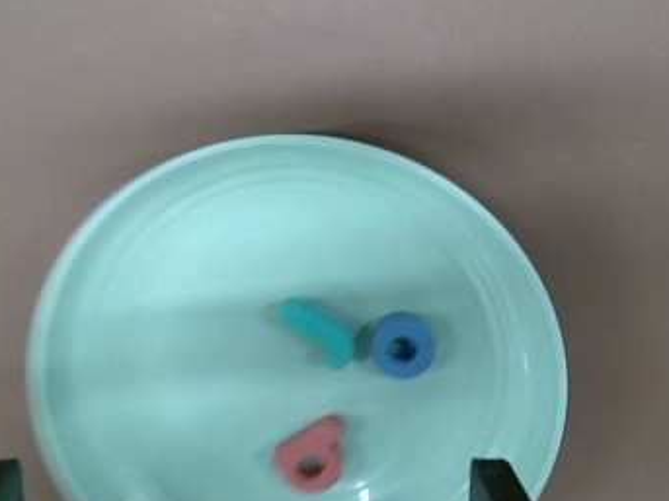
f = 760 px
For the log: distance between the green plate at pixel 118,357 and the spot at pixel 197,172 in cm?
The distance from the green plate at pixel 118,357 to the spot at pixel 197,172 is 8.5 cm.
Depth to the green plate at pixel 118,357, please. Use cm.
From the viewpoint of this photo, the green plate at pixel 118,357 is 29.5 cm away.
Please tell me the depth of the spot at pixel 258,416 as seen from the camera. Use cm.
The spot at pixel 258,416 lies at roughly 30.6 cm from the camera.
Along the viewing direction, how far away is the spot at pixel 291,114 in cm?
From where the picture was taken, the spot at pixel 291,114 is about 27.7 cm away.
How far does the spot at pixel 531,176 lie from the point of view of this shot in cm?
The z-distance from the camera to the spot at pixel 531,176 is 28.2 cm.
